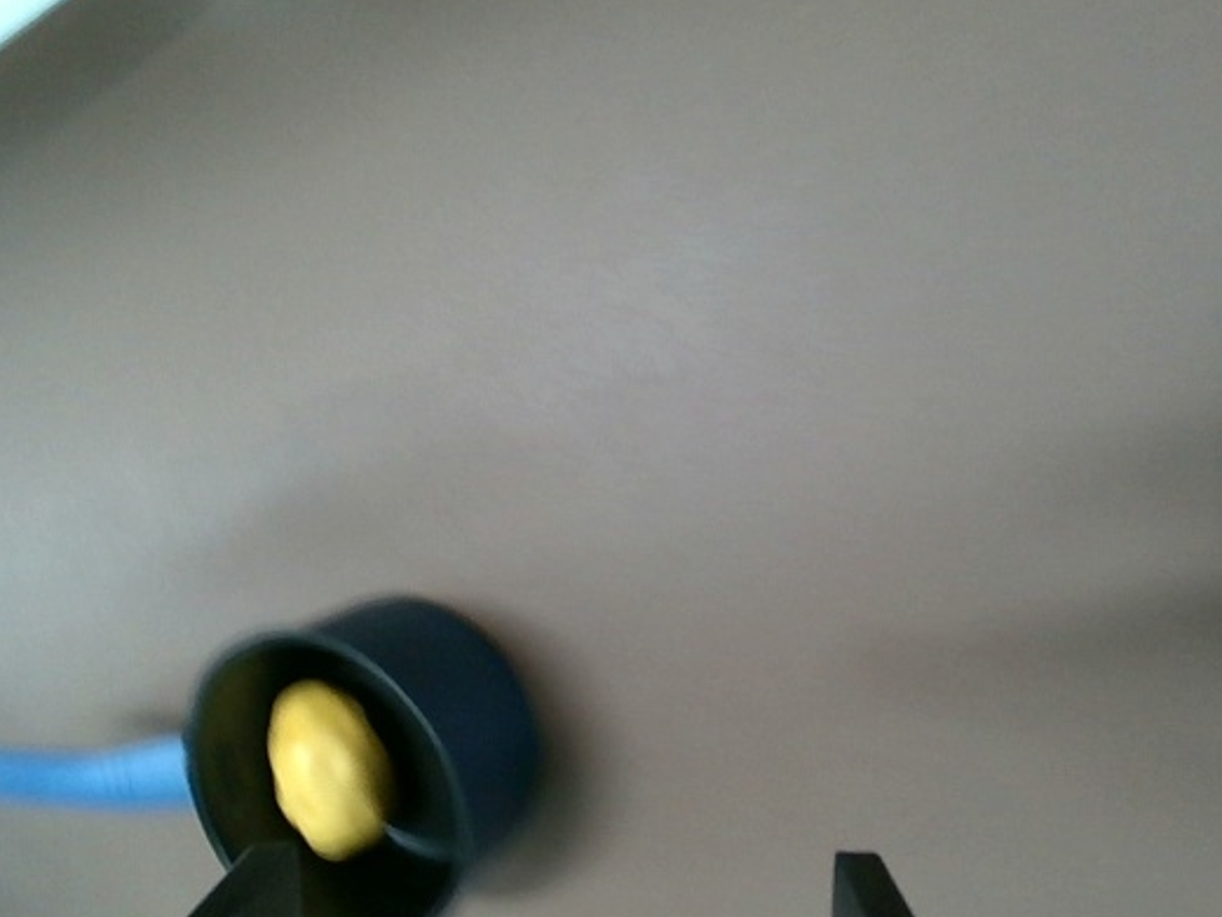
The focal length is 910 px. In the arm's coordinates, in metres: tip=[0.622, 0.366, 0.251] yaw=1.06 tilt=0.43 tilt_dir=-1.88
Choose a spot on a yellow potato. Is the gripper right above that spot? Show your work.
Yellow potato: at (334, 772)
Spot straight below the gripper: (848, 564)
Error right in the picture: about -0.242 m
Error up in the picture: about -0.114 m
Picture right, in the arm's axes = (cos(yaw), sin(yaw)) = (cos(1.06), sin(1.06)) = (0.489, 0.872)
Picture up, in the arm's axes = (-sin(yaw), cos(yaw)) = (-0.872, 0.489)
Move = error right * picture right + error up * picture up = -0.242 * (0.489, 0.872) + (-0.114) * (-0.872, 0.489) = (-0.019, -0.267) m
Goal = tip + move = (0.622, 0.366) + (-0.019, -0.267) = (0.603, 0.099) m
Length of the move = sqrt((-0.019)^2 + (-0.267)^2) = 0.268 m
Lined up (within 0.02 m)? 0.268 >= 0.02, so no
